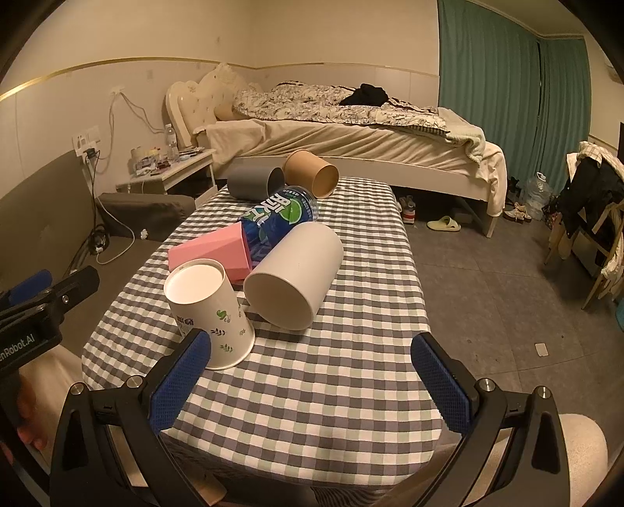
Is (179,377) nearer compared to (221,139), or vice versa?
(179,377)

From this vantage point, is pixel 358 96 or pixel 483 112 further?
pixel 483 112

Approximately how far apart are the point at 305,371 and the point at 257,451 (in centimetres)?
8.1

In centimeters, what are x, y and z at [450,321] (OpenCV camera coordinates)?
(53.9, 23.3, 80.8)

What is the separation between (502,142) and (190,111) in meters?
3.260

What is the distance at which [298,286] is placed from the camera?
0.610 feet

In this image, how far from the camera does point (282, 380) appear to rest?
0.601ft

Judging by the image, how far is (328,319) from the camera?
234 mm

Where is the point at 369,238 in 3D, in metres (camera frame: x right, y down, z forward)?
(0.084, -0.035, 0.346)

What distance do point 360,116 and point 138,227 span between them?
1.194 m

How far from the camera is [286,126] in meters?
1.173

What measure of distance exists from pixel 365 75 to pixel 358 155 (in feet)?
5.378

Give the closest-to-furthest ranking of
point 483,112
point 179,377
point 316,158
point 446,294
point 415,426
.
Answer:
1. point 179,377
2. point 415,426
3. point 316,158
4. point 446,294
5. point 483,112

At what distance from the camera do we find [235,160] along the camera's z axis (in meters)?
1.286

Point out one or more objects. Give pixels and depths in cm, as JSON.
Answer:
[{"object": "brown cup", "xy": [312, 174], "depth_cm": 41.5}, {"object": "checked table", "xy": [332, 390], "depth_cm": 17.6}, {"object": "blue bottle", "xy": [279, 217], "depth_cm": 28.4}, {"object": "beige cup", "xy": [295, 273], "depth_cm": 19.3}]

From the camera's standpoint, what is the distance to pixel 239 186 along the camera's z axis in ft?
1.406

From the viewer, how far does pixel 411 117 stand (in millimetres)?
1022

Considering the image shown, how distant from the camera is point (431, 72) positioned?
1.748m
